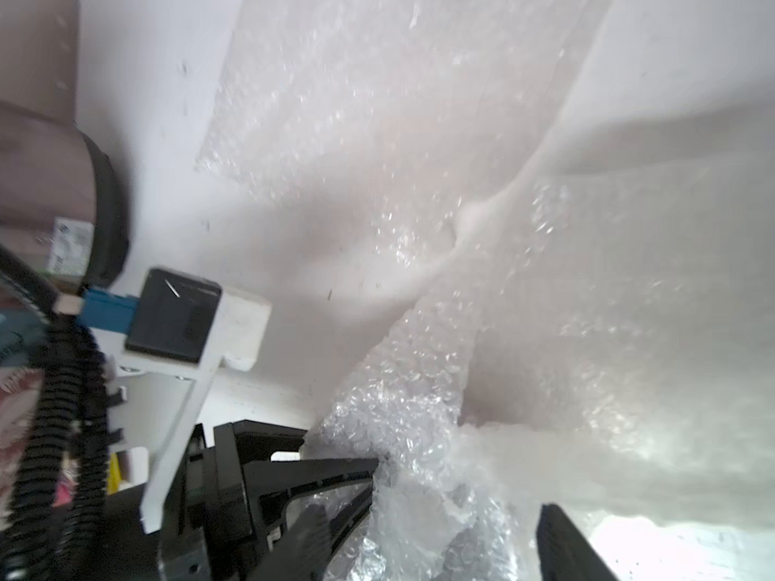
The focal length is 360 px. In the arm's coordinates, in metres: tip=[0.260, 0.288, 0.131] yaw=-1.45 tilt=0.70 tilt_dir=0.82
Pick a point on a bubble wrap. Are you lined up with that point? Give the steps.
Bubble wrap: at (389, 101)
Going straight down, the gripper lands at: (536, 427)
Error right in the picture ≈ -0.094 m
Error up in the picture ≈ 0.192 m
Picture right, in the arm's axes = (cos(yaw), sin(yaw)) = (cos(-1.45), sin(-1.45)) = (0.121, -0.993)
Picture up, in the arm's axes = (-sin(yaw), cos(yaw)) = (0.993, 0.121)
Move = error right × picture right + error up × picture up = -0.094 × (0.121, -0.993) + 0.192 × (0.993, 0.121) = (0.179, 0.117) m
New position = tip + move = (0.260, 0.288) + (0.179, 0.117) = (0.439, 0.405) m
Length of the move = √(0.179² + 0.117²) = 0.214 m
Lined up (within 0.02 m)? 0.214 ≥ 0.02, so no
